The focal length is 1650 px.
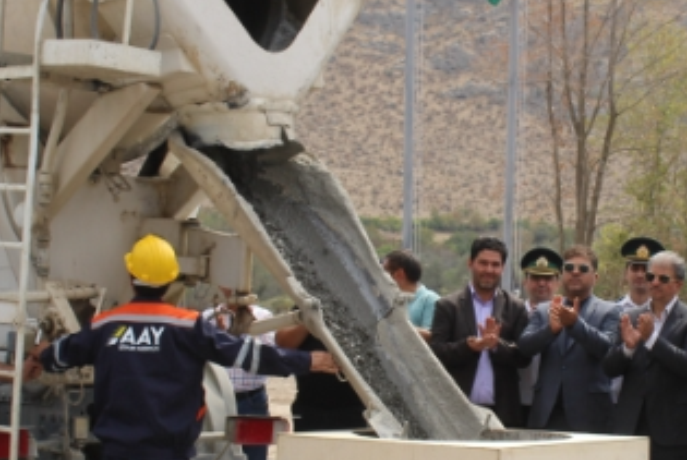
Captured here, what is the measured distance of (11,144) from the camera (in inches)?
322

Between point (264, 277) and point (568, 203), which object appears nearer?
point (264, 277)

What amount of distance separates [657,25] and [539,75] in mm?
2149

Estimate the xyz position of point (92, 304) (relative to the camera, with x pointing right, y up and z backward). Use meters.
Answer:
(-1.25, -0.37, -8.29)

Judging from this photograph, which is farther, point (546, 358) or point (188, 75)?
point (546, 358)

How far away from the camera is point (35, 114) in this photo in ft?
25.0

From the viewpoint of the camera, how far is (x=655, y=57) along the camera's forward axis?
81.3 ft

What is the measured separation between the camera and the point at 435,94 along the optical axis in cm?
5486

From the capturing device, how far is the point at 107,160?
27.6 ft

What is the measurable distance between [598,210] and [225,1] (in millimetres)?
17765

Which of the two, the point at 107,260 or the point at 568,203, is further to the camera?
the point at 568,203

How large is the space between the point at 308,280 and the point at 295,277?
0.13 metres

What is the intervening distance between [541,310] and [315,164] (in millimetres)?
1794

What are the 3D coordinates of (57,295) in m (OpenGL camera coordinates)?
(-1.36, -0.31, -7.94)

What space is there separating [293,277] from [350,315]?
14.0 inches

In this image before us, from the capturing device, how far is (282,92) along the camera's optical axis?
8.00 m

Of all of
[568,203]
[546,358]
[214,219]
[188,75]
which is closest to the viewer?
[188,75]

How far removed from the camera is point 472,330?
9.33 metres

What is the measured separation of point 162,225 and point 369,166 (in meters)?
39.6

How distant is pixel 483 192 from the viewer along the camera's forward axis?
48470mm

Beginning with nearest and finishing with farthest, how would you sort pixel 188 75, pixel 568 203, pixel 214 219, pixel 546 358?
pixel 188 75 < pixel 546 358 < pixel 214 219 < pixel 568 203

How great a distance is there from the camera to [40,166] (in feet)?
26.4

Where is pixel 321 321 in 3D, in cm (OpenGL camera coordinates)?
(-10, -42, -760)
